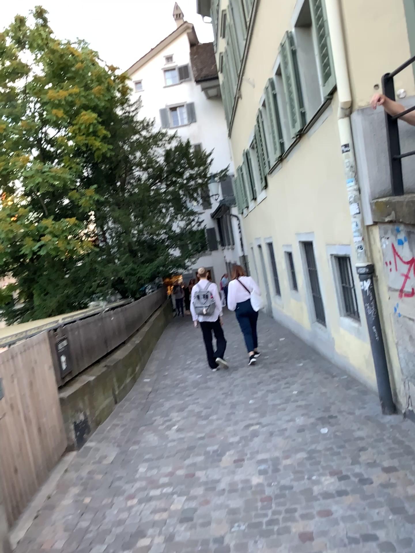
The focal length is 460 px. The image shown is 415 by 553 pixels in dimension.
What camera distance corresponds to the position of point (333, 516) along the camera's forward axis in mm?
2693

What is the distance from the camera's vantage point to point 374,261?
4.07m

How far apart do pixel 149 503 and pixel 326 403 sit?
218 cm

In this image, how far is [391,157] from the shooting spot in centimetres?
381

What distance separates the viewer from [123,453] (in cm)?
434

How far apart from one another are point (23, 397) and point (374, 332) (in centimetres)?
306

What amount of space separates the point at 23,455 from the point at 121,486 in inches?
31.1

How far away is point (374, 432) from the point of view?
12.4 feet

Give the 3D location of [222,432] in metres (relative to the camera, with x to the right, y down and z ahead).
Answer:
(0.16, 1.56, 4.43)

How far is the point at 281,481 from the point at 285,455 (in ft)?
1.39

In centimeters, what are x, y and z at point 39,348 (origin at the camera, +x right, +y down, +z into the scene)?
(-152, 70, 418)

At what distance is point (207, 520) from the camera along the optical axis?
9.55 ft

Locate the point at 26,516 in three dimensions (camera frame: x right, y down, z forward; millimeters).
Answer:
(-1321, 1799, 3365)

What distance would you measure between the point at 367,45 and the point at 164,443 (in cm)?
397

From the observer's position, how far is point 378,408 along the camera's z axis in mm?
4242

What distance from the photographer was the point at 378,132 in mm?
3832

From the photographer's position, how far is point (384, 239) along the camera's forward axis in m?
3.94
